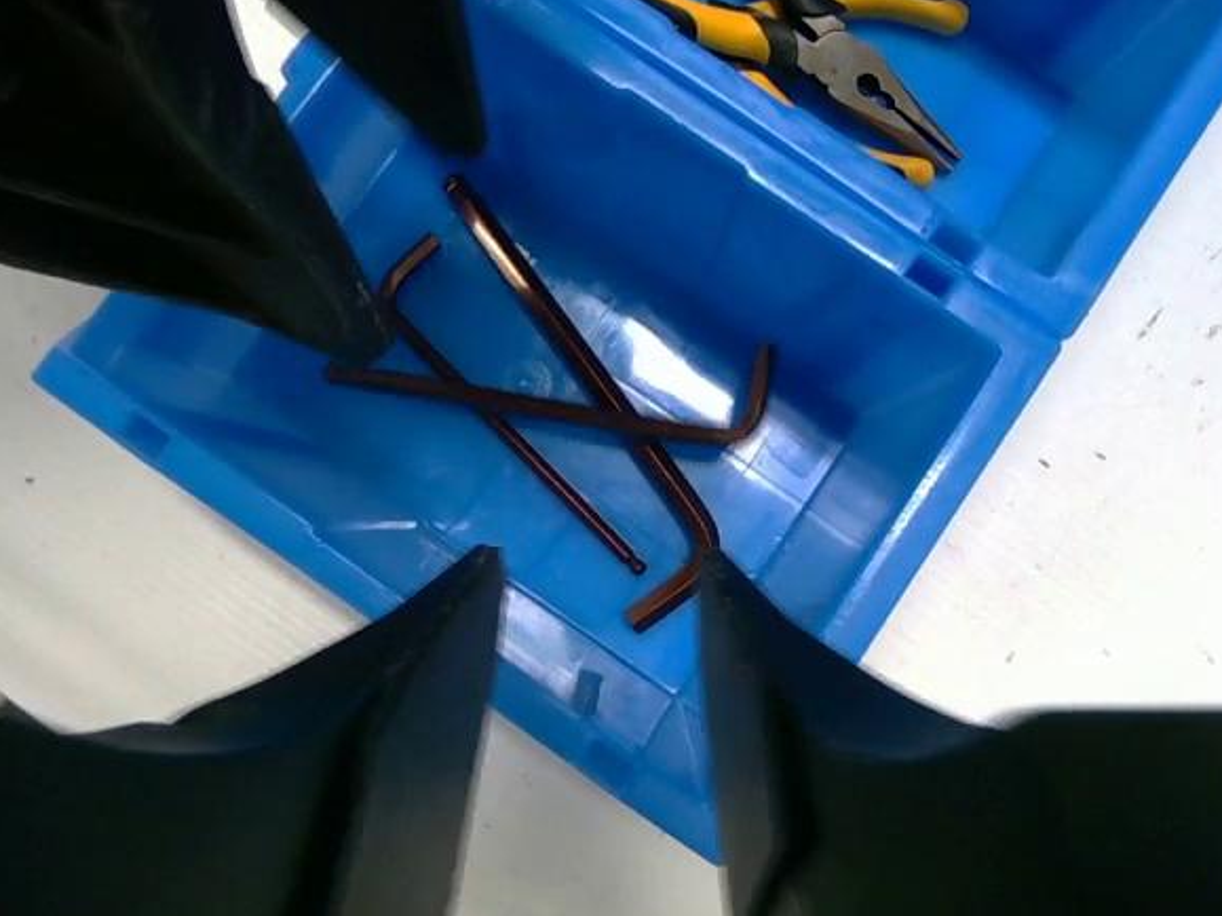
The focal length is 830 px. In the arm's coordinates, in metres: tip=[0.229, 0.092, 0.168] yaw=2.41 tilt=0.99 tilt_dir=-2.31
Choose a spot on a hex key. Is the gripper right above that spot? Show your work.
Hex key: at (672, 594)
Where the gripper would land: (612, 561)
Gap right in the image ≈ 0.022 m
Gap up in the image ≈ -0.011 m
Image right, in the arm's axes = (cos(yaw), sin(yaw)) = (cos(2.41), sin(2.41)) = (-0.744, 0.668)
Image up, in the arm's axes = (-sin(yaw), cos(yaw)) = (-0.668, -0.744)
Move = gap right × image right + gap up × image up = 0.022 × (-0.744, 0.668) + (-0.011) × (-0.668, -0.744) = (-0.009, 0.023) m
New position = tip + move = (0.229, 0.092) + (-0.009, 0.023) = (0.220, 0.115) m
Distance to move = √((-0.009)² + 0.023²) = 0.025 m
Lined up (within 0.02 m)? 0.025 ≥ 0.02, so no
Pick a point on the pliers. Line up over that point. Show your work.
Pliers: at (790, 30)
Where the gripper would land: (612, 561)
Gap right in the image ≈ 0.062 m
Gap up in the image ≈ 0.189 m
Image right, in the arm's axes = (cos(yaw), sin(yaw)) = (cos(2.41), sin(2.41)) = (-0.744, 0.668)
Image up, in the arm's axes = (-sin(yaw), cos(yaw)) = (-0.668, -0.744)
Move = gap right × image right + gap up × image up = 0.062 × (-0.744, 0.668) + 0.189 × (-0.668, -0.744) = (-0.172, -0.099) m
New position = tip + move = (0.229, 0.092) + (-0.172, -0.099) = (0.057, -0.007) m
Distance to move = √((-0.172)² + (-0.099)²) = 0.198 m
Lined up already (within 0.02 m)? 0.198 ≥ 0.02, so no
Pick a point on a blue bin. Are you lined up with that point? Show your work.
Blue bin: at (701, 220)
Where the gripper would land: (612, 561)
Gap right in the image ≈ 0.026 m
Gap up in the image ≈ 0.100 m
Image right, in the arm's axes = (cos(yaw), sin(yaw)) = (cos(2.41), sin(2.41)) = (-0.744, 0.668)
Image up, in the arm's axes = (-sin(yaw), cos(yaw)) = (-0.668, -0.744)
Move = gap right × image right + gap up × image up = 0.026 × (-0.744, 0.668) + 0.100 × (-0.668, -0.744) = (-0.086, -0.057) m
New position = tip + move = (0.229, 0.092) + (-0.086, -0.057) = (0.143, 0.035) m
Distance to move = √((-0.086)² + (-0.057)²) = 0.103 m
Lined up (within 0.02 m)? 0.103 ≥ 0.02, so no
